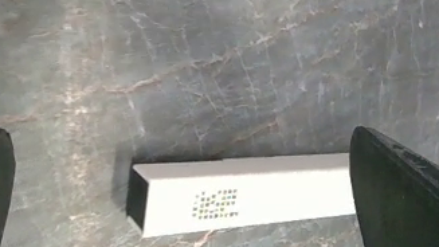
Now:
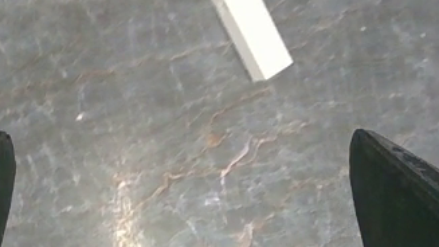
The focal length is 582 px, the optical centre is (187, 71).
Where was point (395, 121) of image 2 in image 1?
[436, 150]
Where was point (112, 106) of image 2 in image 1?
[28, 171]
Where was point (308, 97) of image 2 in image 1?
[329, 129]
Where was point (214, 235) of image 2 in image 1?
out of view
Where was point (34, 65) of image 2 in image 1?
out of view
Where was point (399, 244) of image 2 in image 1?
on the gripper
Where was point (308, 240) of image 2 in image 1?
out of view
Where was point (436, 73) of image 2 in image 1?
out of view
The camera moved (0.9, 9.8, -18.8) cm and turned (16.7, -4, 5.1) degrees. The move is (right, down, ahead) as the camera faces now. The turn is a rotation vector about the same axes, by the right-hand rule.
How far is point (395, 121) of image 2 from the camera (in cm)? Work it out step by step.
Same point in image 1: (436, 150)
Lens distortion: small
With the camera's turn undone = (436, 150) rotated by (-16.7, 4, -5.1) degrees = (524, 313)
Parallax in y = 313 - 121 = 192 px
Pixels from centre = 313 - 71 = 242 px
Depth = (focal length * move down - pixels from centre * move ahead) / parallax = (582 * 9.8 - 242 * (-18.8)) / 192 = (5703.6 - (-4549.6)) / 192 = 10253.2 / 192 = 53.4 cm
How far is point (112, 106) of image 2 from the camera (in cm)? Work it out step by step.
Same point in image 1: (28, 171)
Lens distortion: small
With the camera's turn undone = (28, 171) rotated by (-16.7, 4, -5.1) degrees = (75, 371)
Parallax in y = 371 - 106 = 265 px
Pixels from centre = 371 - 71 = 300 px
Depth = (focal length * move down - pixels from centre * move ahead) / parallax = (582 * 9.8 - 300 * (-18.8)) / 265 = (5703.6 - (-5640)) / 265 = 11343.6 / 265 = 42.8 cm
